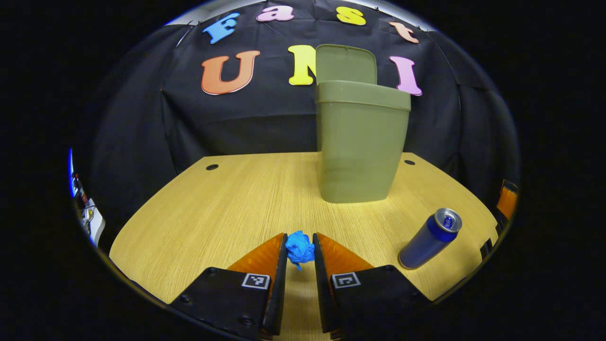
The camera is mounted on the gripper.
1. Of the point at (365, 162) and the point at (330, 76), which one is farther from the camera?
the point at (330, 76)
2. In terms of depth, which comes first from the camera: the point at (324, 226) or the point at (224, 186)?
the point at (324, 226)
3. The point at (315, 176) or the point at (398, 133): which one is farther away from the camera?
the point at (315, 176)
4. How far away from the viewer does the point at (328, 272) sit? No need to be exact.
approximately 8 cm
5. I'm wondering how far the point at (365, 162) is from the point at (224, 186). No need to be exact.
approximately 37 cm
